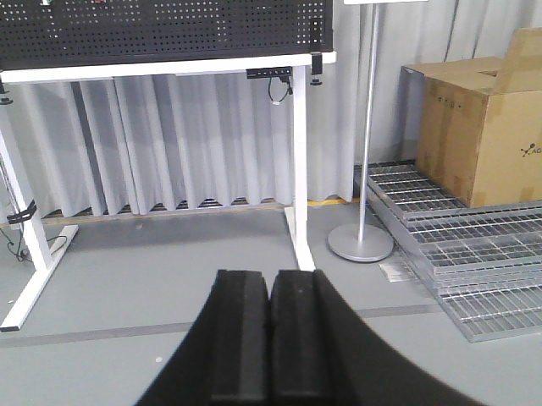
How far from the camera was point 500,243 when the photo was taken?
1.610m

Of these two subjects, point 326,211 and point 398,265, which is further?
point 326,211

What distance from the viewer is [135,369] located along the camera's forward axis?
127.9 cm

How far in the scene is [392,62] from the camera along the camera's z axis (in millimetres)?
2063

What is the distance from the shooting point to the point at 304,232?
175.7cm

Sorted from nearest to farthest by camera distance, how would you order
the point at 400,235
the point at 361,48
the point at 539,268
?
1. the point at 539,268
2. the point at 400,235
3. the point at 361,48

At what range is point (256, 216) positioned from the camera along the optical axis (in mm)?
2104

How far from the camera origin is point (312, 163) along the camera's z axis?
211.0cm

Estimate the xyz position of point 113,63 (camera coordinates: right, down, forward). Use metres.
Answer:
(-0.435, -0.351, 1.176)

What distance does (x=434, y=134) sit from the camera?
73.08 inches

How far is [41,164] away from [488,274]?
1.970 metres

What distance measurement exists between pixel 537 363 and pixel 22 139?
216.8cm

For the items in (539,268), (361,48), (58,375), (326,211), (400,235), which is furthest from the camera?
(326,211)

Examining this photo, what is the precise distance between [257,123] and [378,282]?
922 mm

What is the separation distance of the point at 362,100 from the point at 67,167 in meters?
1.462

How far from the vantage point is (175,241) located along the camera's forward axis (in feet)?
6.293

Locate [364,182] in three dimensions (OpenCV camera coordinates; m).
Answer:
(0.384, -0.030, 1.706)

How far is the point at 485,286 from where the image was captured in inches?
58.61

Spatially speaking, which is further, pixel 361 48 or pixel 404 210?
pixel 361 48

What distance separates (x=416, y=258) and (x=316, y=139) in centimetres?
74.5

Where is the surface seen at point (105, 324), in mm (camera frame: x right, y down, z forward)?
(-567, 466, 1456)

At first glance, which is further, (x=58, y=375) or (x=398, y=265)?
(x=398, y=265)

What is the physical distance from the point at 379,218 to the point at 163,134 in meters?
1.092
